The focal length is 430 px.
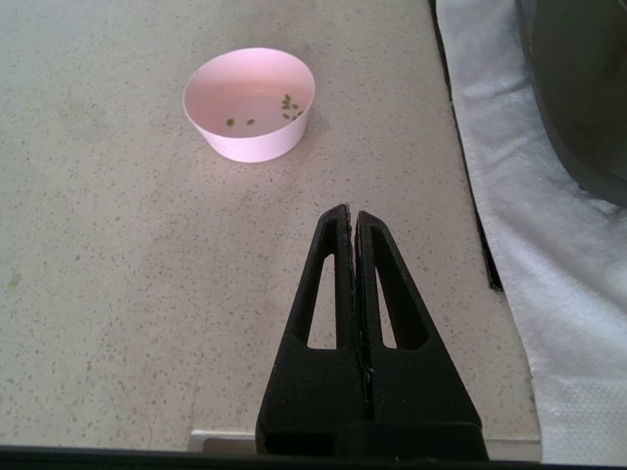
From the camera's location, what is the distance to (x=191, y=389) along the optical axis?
279 millimetres

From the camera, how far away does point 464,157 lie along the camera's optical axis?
0.386m

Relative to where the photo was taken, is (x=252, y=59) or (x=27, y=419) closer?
(x=27, y=419)

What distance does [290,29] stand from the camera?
0.491m

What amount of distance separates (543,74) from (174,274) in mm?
295

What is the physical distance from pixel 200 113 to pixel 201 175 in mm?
58

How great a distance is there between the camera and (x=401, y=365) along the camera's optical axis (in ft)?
0.271

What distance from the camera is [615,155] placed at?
0.915 ft

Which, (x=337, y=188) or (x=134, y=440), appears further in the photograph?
(x=337, y=188)

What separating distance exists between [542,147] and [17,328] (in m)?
0.443

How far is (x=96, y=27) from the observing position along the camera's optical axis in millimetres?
493

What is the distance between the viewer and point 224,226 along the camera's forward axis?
1.135 ft

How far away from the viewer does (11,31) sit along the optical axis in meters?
0.490

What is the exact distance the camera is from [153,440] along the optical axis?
0.263m

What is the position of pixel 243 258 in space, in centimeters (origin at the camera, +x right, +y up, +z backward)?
(-5.4, -1.9, -33.0)

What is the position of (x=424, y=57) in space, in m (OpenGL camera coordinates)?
(0.118, 0.189, -0.461)

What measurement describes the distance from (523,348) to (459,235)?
0.312 feet

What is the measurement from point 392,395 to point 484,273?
27.1cm

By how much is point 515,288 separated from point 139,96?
38.7 centimetres

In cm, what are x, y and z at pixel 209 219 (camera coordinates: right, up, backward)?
(-8.5, 1.2, -35.0)

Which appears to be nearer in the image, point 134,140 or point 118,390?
point 118,390
